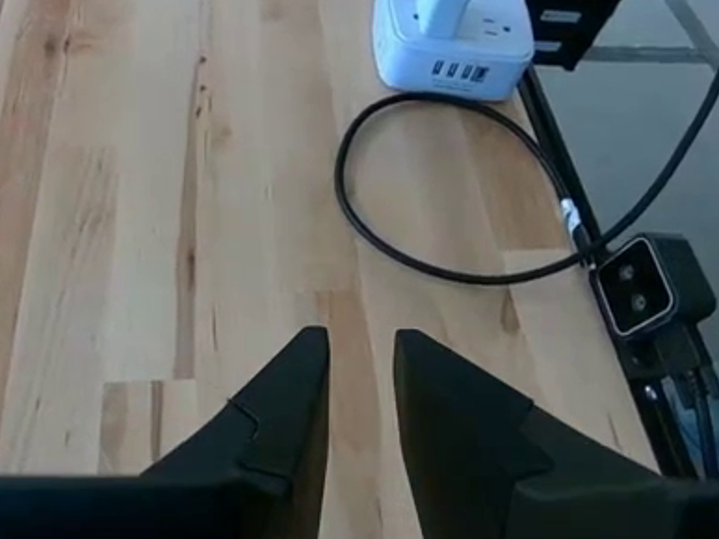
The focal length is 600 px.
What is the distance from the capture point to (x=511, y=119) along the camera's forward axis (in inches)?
16.82

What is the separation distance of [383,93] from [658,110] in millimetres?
1587

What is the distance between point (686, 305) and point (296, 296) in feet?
0.64

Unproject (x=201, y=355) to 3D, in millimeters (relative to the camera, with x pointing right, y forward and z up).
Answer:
(-79, 296, -43)

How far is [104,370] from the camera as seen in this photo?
0.28 metres

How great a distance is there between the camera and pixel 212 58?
0.40 m

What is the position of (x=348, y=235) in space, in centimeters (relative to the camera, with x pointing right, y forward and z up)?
(-0.7, 35.1, 2.0)

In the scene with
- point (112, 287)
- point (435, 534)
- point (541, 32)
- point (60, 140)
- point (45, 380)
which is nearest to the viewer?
point (435, 534)

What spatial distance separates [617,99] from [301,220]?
162.9cm

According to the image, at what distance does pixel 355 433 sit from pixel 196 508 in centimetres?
26.8

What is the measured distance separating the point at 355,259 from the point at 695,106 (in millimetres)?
1786

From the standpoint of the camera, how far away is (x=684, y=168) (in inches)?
64.53

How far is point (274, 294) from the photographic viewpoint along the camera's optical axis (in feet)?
1.05

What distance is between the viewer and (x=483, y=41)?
39.8 cm

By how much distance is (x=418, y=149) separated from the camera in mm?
395

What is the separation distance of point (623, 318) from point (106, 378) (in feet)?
0.89

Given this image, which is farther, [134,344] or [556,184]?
[556,184]

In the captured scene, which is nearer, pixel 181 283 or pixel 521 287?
pixel 181 283

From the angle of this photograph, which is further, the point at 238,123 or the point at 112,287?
the point at 238,123

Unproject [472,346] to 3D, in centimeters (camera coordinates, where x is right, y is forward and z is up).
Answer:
(6.0, 33.2, -4.1)

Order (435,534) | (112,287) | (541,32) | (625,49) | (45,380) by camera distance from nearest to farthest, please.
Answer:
(435,534)
(45,380)
(112,287)
(541,32)
(625,49)

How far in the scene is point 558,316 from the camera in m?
0.35

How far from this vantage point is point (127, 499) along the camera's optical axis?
3.4 cm
